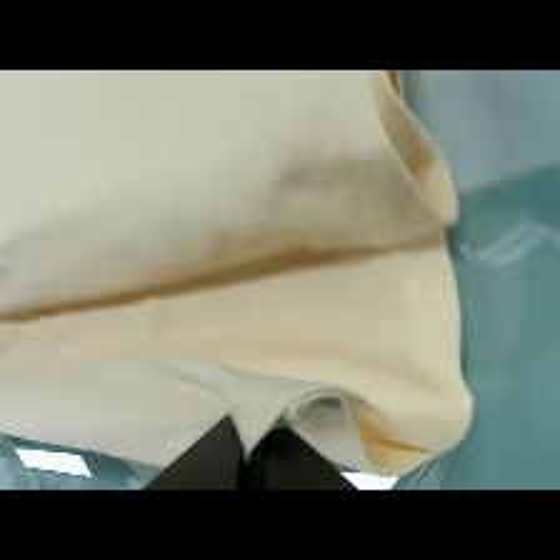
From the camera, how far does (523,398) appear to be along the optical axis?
21.2 cm

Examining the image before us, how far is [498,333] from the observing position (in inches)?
8.19

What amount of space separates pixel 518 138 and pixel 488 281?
1.93 inches

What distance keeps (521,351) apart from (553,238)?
43mm

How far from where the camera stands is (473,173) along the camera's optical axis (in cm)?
19.2

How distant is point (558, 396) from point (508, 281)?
0.150ft

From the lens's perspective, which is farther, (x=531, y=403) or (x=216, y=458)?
(x=531, y=403)

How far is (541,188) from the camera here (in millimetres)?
183

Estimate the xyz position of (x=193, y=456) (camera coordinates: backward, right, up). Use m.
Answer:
(-0.148, -0.013, -0.038)

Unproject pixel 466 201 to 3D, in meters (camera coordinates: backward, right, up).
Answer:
(-0.197, 0.077, 0.038)

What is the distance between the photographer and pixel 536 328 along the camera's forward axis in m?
0.20

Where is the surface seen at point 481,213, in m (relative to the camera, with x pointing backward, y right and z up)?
(-0.196, 0.081, 0.033)

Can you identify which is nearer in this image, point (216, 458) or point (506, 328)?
point (216, 458)

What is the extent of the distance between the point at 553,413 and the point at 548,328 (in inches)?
1.31

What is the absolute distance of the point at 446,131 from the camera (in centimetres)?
19.1

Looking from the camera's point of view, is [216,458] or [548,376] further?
[548,376]

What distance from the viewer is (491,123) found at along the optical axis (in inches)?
7.23

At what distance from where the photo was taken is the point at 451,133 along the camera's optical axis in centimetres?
19.1

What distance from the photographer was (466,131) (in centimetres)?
18.8

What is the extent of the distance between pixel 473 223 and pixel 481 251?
0.40 inches
